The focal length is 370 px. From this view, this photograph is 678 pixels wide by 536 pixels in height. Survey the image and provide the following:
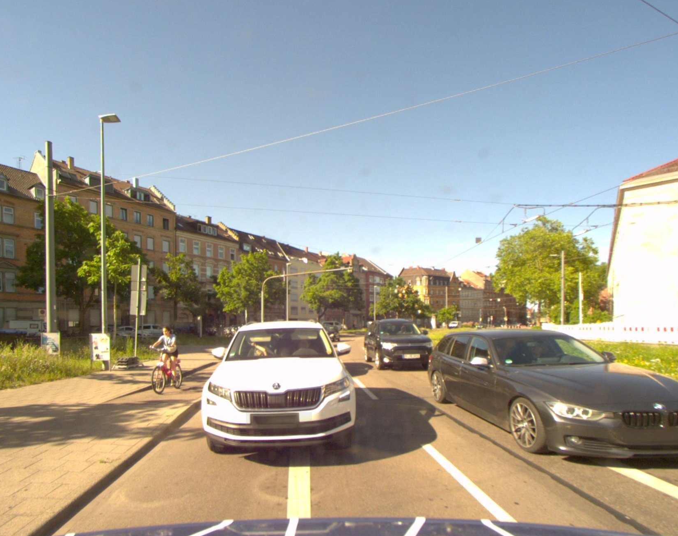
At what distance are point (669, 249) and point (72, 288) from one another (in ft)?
154

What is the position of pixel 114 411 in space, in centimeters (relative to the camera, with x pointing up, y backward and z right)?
(-277, -649, -439)

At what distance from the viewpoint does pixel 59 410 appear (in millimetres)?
6331

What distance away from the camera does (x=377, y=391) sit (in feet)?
29.6

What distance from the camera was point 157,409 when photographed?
22.2ft

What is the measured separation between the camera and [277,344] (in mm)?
5267

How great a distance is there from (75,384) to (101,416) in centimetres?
417

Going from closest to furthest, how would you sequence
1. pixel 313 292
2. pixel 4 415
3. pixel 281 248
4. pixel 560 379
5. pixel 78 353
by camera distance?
pixel 560 379
pixel 4 415
pixel 78 353
pixel 313 292
pixel 281 248

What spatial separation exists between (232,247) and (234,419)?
6405cm

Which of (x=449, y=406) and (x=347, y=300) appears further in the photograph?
(x=347, y=300)

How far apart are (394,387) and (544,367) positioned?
4.23 metres

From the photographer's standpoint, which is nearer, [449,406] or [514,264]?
[449,406]

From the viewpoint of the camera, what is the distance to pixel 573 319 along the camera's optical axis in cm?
4369

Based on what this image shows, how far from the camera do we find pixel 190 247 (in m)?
57.3

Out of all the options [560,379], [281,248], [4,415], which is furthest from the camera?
[281,248]

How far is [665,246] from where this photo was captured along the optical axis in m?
33.2

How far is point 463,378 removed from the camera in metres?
5.94

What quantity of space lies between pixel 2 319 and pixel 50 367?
124 ft

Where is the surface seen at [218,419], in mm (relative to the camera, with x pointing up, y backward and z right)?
(-1597, -3649, -1284)

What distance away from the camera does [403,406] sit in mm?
7454

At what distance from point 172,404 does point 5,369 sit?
511 centimetres

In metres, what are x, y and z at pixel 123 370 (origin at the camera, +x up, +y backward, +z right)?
(-3.50, -11.86, -7.54)
